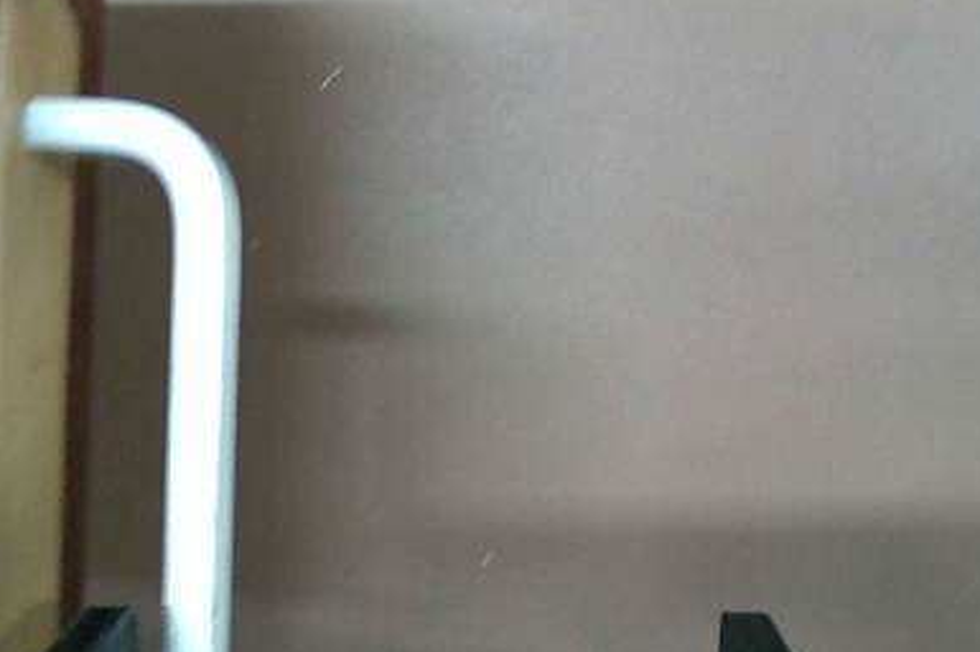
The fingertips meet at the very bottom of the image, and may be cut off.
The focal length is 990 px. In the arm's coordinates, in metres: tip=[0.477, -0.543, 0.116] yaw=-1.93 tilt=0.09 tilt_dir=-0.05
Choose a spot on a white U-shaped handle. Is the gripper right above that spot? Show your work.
White U-shaped handle: pixel (148, 136)
Spot straight below the gripper: (473, 477)
Gap right in the picture ≈ -0.040 m
Gap up in the picture ≈ 0.083 m
Picture right, in the arm's axes = (cos(yaw), sin(yaw)) = (cos(-1.93), sin(-1.93)) = (-0.352, -0.936)
Picture up, in the arm's axes = (-sin(yaw), cos(yaw)) = (0.936, -0.352)
Move = gap right · picture right + gap up · picture up = -0.040 · (-0.352, -0.936) + 0.083 · (0.936, -0.352) = (0.092, 0.008) m
New position = tip + move = (0.477, -0.543) + (0.092, 0.008) = (0.569, -0.535) m
Distance to move = √(0.092² + 0.008²) = 0.092 m
Lined up (within 0.02 m)? 0.092 ≥ 0.02, so no
